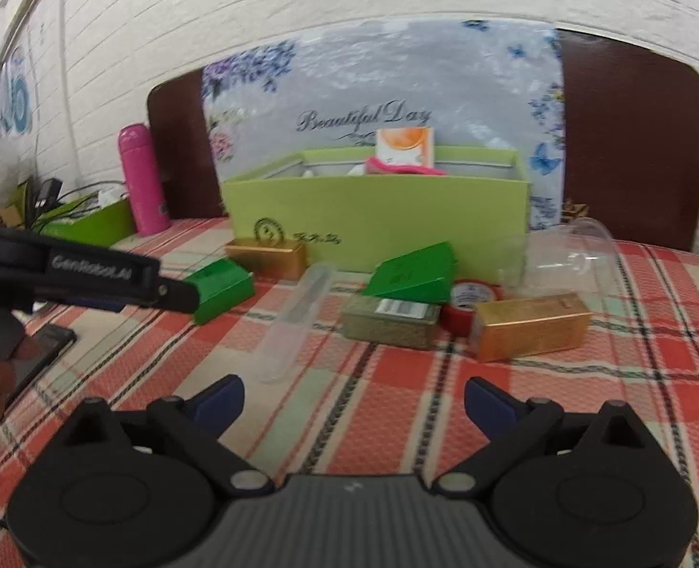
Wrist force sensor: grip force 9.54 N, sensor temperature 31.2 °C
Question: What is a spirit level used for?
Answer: A spirit level is used to check whether a surface is perfectly horizontal or vertical.

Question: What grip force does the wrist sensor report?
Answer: 9.54 N

Question: Quick one: depth of the pink flask located at (142, 179), in inches?
Answer: 19.7 in

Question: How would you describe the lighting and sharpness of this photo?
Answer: The scene is evenly lit indoors, and the picture is slightly soft but clear enough to make out the objects.

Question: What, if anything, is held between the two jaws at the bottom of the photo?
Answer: Nothing is held between the jaws.

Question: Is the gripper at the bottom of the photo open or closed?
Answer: It is open.

